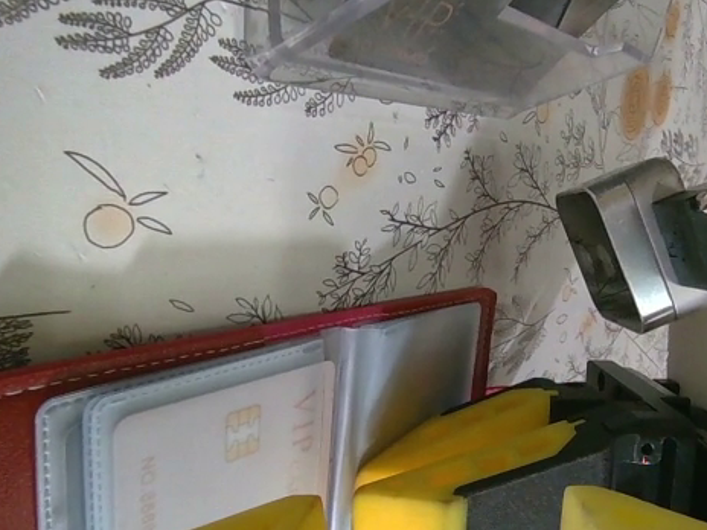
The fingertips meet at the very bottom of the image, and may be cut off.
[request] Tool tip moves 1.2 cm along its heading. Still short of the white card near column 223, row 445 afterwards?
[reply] Yes
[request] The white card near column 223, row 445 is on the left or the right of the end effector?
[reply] left
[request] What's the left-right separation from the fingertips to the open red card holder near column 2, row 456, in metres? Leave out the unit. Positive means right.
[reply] -0.070
